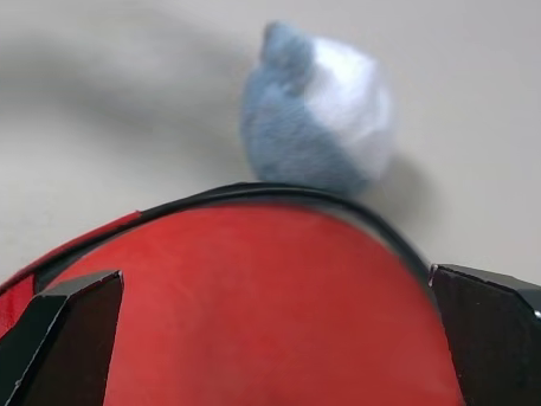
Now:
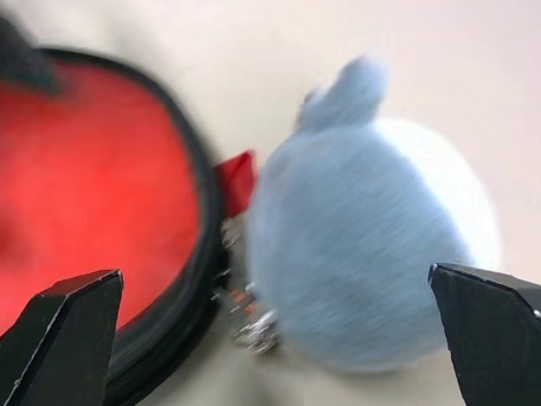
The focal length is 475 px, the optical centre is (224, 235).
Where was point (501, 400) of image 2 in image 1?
on the gripper
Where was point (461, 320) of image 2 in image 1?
on the gripper
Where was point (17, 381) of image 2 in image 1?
on the gripper
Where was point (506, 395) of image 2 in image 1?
on the gripper
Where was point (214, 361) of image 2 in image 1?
out of view
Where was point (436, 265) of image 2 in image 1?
on the gripper
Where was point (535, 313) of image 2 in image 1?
on the gripper
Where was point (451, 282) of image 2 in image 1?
on the gripper
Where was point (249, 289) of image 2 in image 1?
out of view
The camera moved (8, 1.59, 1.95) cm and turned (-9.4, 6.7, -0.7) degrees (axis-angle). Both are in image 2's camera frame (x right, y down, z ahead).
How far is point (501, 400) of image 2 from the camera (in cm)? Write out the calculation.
Same point in image 1: it moves with the camera, so can't triangulate
Estimated depth ≈ 7.8 cm
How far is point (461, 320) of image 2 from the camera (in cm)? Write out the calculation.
Same point in image 1: it moves with the camera, so can't triangulate
Estimated depth ≈ 9.2 cm
